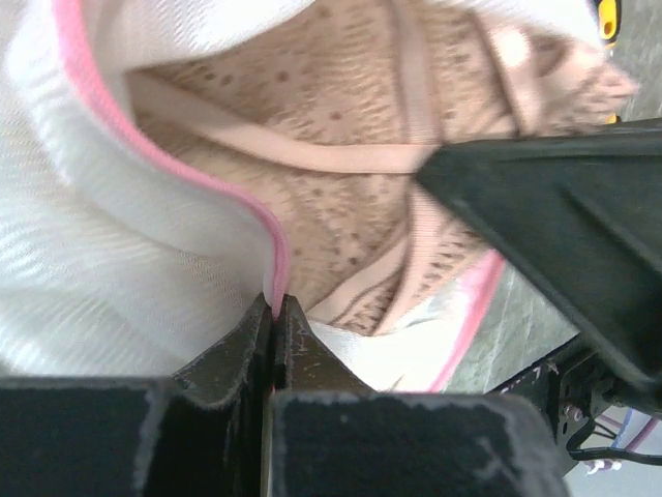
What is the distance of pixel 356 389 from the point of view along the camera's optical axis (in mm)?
74

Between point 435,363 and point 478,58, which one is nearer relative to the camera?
point 478,58

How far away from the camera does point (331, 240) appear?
0.14m

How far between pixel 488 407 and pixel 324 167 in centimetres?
10.9

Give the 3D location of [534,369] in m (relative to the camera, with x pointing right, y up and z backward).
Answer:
(0.151, -0.090, -0.342)

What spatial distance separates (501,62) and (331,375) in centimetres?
9.2

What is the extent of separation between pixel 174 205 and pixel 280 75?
0.05 meters

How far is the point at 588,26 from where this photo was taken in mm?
116

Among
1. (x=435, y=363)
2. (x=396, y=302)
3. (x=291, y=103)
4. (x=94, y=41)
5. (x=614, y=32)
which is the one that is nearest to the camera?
(x=94, y=41)

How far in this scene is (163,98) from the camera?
0.13 m

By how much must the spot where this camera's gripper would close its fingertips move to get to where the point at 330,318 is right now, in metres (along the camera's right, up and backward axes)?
(0.017, -0.006, -0.005)

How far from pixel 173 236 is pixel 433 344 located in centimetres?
11.4

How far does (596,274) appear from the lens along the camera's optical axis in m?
0.12

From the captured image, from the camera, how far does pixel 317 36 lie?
0.12 m

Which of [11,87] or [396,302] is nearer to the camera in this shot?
[11,87]

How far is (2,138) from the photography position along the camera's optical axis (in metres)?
0.12

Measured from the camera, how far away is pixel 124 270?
0.442 ft

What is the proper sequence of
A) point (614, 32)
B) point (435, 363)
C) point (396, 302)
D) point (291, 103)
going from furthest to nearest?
point (614, 32) → point (435, 363) → point (396, 302) → point (291, 103)

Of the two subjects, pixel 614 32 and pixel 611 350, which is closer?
pixel 611 350

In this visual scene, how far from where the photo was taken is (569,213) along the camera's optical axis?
0.12 meters

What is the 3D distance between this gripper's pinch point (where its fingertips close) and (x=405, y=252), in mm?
45

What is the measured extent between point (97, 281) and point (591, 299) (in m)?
0.14

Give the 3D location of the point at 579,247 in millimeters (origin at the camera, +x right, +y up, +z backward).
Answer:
(64, 0, -120)

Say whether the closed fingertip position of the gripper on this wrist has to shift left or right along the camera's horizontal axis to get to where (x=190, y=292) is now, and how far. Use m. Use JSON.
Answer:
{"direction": "left", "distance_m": 0.027}

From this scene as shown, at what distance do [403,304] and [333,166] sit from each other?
5.3 cm

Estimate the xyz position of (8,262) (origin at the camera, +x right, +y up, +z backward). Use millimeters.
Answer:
(-96, -4, -125)

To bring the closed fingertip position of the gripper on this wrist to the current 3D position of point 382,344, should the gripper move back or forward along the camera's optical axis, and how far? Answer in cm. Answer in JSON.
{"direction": "forward", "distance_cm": 2.3}
